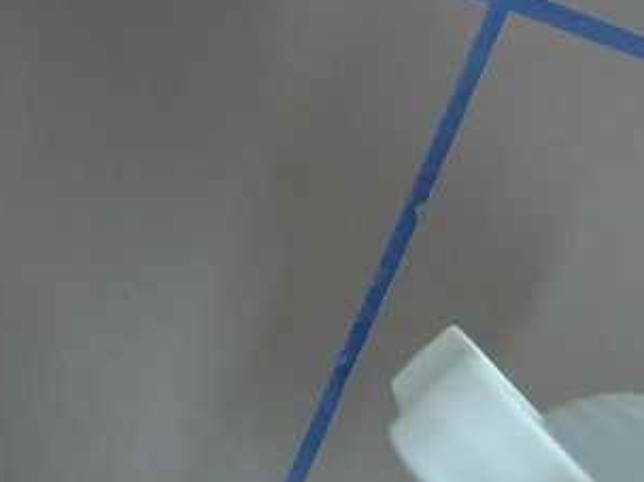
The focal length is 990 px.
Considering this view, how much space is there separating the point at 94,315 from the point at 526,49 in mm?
216

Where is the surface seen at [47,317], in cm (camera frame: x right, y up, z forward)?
(-11.1, -3.1, 41.9)

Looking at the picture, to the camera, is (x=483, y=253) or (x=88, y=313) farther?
(x=483, y=253)

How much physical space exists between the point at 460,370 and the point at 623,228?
31.2cm

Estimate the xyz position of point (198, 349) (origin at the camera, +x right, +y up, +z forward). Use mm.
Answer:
(-54, -47, 446)

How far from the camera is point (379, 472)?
0.509m

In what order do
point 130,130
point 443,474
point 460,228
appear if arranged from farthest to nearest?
point 460,228 > point 130,130 > point 443,474

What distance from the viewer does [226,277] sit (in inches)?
17.08

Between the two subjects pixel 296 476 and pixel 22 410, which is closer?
pixel 22 410

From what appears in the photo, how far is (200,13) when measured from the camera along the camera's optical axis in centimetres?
37.8

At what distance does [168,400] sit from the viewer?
1.488 ft

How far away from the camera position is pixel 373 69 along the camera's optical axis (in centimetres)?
40.9

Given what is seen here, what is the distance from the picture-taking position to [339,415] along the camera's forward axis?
48.5 cm

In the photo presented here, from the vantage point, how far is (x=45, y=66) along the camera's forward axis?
1.220ft

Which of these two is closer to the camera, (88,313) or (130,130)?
(130,130)

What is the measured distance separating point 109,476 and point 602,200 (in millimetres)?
263

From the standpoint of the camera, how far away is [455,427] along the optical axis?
0.651ft

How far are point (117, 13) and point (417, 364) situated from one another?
20.9 centimetres

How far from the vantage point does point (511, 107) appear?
43.6cm

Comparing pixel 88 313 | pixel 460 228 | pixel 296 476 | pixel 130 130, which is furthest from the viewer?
pixel 296 476

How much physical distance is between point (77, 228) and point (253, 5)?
0.113 metres

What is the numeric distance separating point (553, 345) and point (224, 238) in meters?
0.188

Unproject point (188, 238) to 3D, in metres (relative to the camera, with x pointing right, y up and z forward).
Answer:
(-0.055, 0.001, 0.420)
